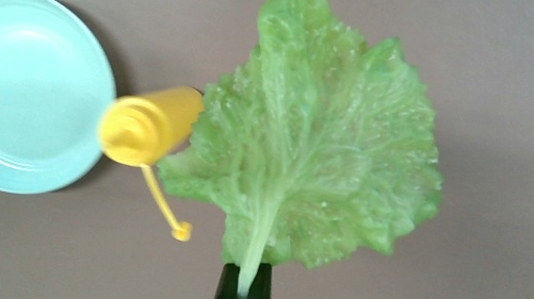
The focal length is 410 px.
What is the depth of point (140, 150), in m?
0.263
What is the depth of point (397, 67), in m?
0.171
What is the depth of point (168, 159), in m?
0.165
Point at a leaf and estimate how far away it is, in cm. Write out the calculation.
Pixel: (317, 159)
Endpoints: (220, 206), (409, 63)
Size in pixels = sqrt((409 - 220)^2 + (206 - 63)^2) = 237 px
Physical size ≈ 9.7 cm
Distance = focal length * physical size / size in pixels = 410 * 9.7 / 237 = 16.8 cm
